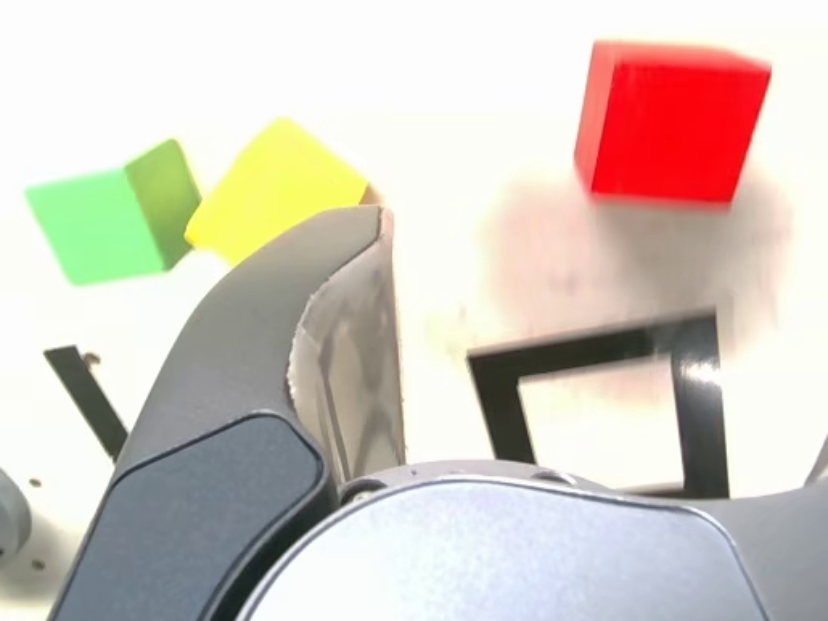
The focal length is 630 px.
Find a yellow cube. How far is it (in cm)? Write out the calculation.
Pixel: (283, 180)
Endpoints: (230, 263), (324, 147)
Span in pixels = √((324 - 230)² + (263 - 147)²) = 149 px
True span ≈ 5.0 cm
Depth = focal length × true span / span in pixels = 630 × 5.0 / 149 = 21.1 cm
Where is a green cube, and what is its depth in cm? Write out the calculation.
Pixel: (114, 222)
Endpoints: (51, 244), (198, 194)
Span in pixels = √((198 - 51)² + (244 - 194)²) = 155 px
True span ≈ 5.4 cm
Depth = focal length × true span / span in pixels = 630 × 5.4 / 155 = 21.9 cm
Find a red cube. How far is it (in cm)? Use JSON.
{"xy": [669, 110], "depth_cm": 16.9}
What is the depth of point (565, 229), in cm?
23.1
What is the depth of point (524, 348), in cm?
25.6
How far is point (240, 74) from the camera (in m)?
0.22
